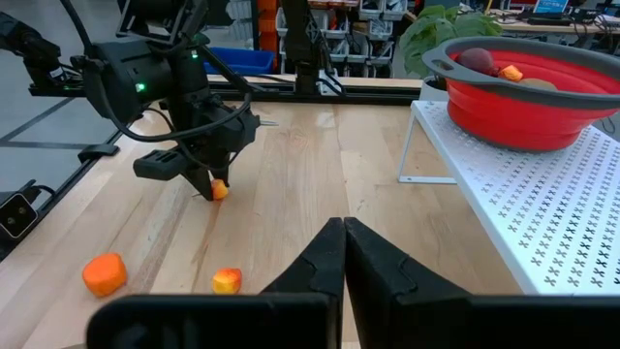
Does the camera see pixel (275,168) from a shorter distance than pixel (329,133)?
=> yes
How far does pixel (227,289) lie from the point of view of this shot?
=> about 32.4 cm
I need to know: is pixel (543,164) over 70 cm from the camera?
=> no
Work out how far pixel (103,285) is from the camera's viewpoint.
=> about 31.7 cm
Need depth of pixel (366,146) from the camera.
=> about 59.6 cm
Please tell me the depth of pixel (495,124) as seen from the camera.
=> about 32.0 cm
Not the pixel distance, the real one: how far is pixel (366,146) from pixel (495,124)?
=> about 28.9 cm
